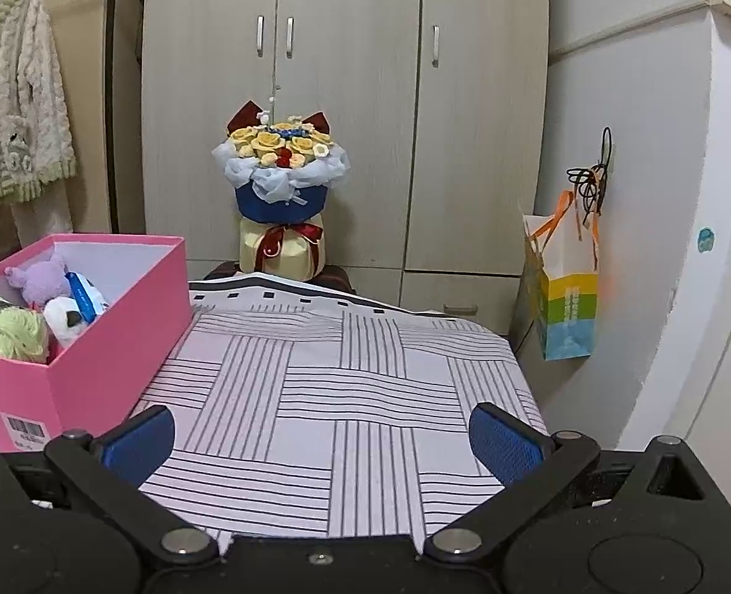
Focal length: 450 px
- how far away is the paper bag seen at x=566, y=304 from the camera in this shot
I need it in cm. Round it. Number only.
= 80
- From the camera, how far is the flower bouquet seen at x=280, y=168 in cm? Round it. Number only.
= 85
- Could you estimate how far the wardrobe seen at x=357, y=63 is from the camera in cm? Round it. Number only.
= 103
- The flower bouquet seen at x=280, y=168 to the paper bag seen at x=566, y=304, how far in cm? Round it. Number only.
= 60
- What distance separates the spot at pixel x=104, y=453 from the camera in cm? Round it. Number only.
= 8
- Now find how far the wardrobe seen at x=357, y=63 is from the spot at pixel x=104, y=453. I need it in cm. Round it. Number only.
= 112
